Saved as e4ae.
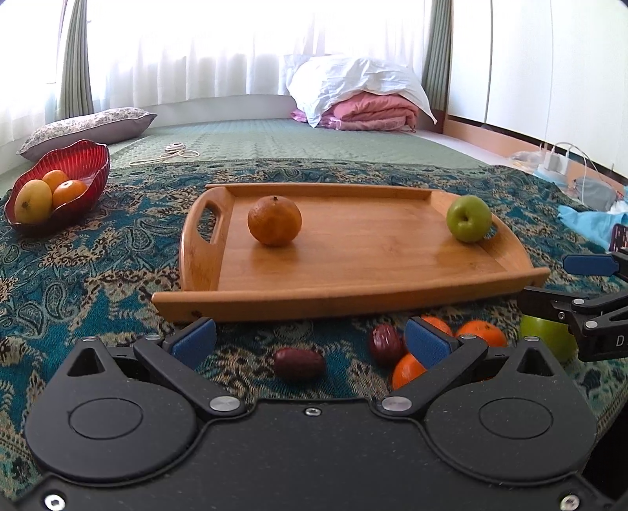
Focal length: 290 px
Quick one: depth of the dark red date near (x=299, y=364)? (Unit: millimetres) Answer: About 157 millimetres.
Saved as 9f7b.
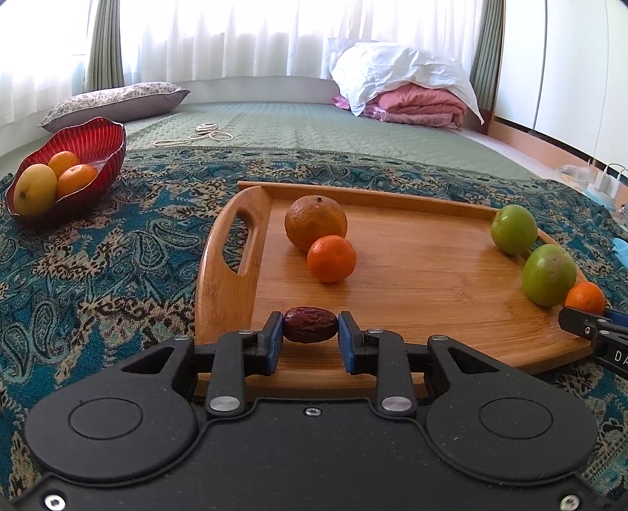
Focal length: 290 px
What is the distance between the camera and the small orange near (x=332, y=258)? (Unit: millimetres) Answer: About 206 millimetres.
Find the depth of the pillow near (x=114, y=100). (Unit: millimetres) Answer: About 882 millimetres.
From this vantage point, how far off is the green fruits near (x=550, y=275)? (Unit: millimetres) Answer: About 191 millimetres.
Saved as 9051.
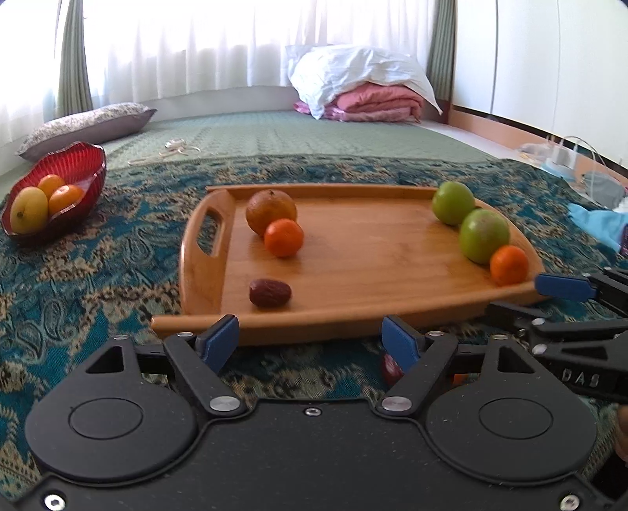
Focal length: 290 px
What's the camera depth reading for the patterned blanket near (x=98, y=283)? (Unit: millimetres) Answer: About 226 millimetres.
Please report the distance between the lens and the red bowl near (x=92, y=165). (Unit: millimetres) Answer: About 390 millimetres.
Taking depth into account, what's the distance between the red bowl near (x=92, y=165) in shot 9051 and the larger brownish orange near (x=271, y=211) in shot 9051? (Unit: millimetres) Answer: About 376 millimetres.
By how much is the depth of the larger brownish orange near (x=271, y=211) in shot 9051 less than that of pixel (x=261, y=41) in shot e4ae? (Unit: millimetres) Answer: 1044 millimetres.
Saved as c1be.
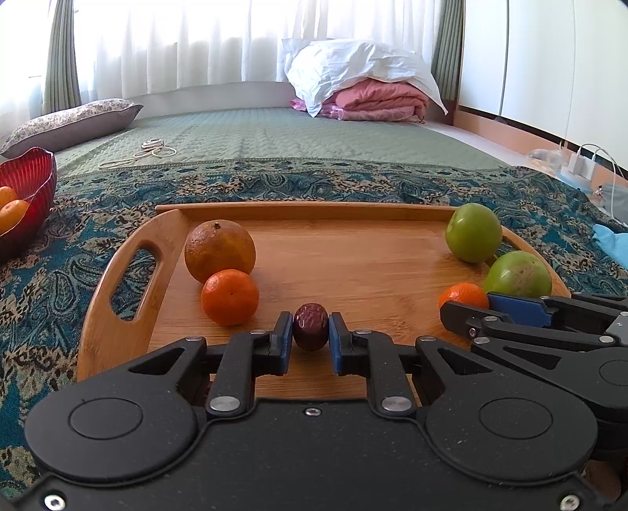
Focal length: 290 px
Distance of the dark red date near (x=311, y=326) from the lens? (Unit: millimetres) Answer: About 145 millimetres.
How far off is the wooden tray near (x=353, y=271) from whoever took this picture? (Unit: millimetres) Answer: About 238 millimetres.
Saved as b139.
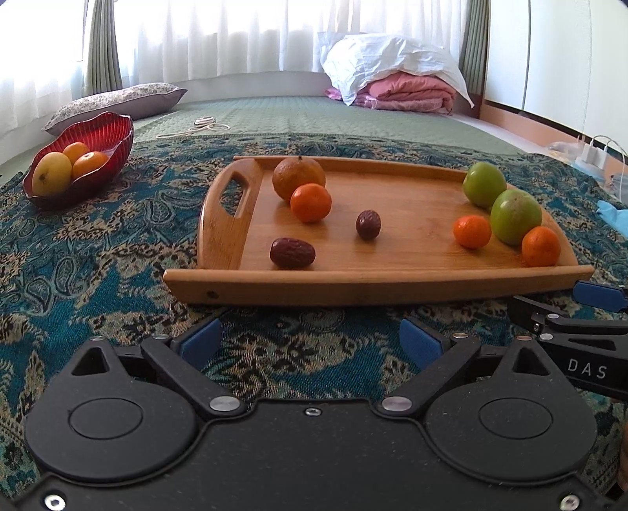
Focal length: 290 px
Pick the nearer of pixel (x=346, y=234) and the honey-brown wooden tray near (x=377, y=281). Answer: The honey-brown wooden tray near (x=377, y=281).
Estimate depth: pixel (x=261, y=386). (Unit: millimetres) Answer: About 135 millimetres.
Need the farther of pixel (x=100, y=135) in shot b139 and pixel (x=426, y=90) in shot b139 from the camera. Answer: Pixel (x=426, y=90) in shot b139.
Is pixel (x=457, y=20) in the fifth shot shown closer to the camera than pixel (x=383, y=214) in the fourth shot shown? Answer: Nope.
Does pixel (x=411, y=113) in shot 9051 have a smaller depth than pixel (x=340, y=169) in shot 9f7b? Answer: Nope.
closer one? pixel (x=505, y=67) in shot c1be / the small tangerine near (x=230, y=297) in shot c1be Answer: The small tangerine near (x=230, y=297) in shot c1be.
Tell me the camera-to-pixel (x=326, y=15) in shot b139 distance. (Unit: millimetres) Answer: About 1239 millimetres.
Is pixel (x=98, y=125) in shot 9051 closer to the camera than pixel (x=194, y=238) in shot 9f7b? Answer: Nope.
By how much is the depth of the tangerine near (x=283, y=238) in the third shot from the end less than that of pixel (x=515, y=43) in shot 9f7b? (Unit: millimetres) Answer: 740 millimetres.
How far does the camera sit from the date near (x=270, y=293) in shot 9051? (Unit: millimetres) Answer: About 208 millimetres.
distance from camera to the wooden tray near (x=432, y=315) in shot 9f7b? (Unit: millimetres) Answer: About 201 millimetres.
